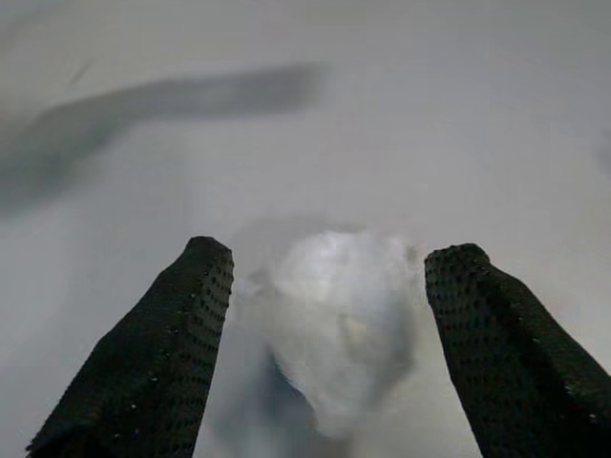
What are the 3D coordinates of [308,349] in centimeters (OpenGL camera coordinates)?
(0.0, -3.5, -11.0)

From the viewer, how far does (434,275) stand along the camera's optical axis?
0.095 metres

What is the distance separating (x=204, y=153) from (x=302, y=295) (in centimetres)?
9.4

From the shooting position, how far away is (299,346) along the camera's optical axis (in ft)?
0.363

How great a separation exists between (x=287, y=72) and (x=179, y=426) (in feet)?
0.649

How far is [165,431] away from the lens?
60 millimetres

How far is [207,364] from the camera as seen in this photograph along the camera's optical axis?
0.254 ft

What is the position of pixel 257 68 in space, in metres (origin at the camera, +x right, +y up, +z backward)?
(-0.029, 0.092, -0.223)

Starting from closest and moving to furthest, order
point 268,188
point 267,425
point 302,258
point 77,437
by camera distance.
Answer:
1. point 77,437
2. point 267,425
3. point 302,258
4. point 268,188

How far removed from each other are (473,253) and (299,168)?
10.0cm

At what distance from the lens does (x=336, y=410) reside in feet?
0.336

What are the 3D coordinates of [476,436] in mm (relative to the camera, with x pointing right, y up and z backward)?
(32, -40, -74)

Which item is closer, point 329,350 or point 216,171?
point 329,350

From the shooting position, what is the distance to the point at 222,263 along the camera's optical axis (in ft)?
0.297

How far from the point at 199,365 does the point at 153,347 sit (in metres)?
0.015

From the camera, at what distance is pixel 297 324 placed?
11.4 centimetres

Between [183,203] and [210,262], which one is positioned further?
[183,203]

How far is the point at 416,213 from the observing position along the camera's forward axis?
15.1 cm

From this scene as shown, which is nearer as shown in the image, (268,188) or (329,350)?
(329,350)

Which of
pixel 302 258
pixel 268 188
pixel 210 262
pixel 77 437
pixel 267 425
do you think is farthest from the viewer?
pixel 268 188

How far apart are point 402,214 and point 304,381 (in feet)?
0.245

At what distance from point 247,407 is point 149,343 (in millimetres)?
58

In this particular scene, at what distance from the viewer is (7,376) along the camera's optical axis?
11.5 cm
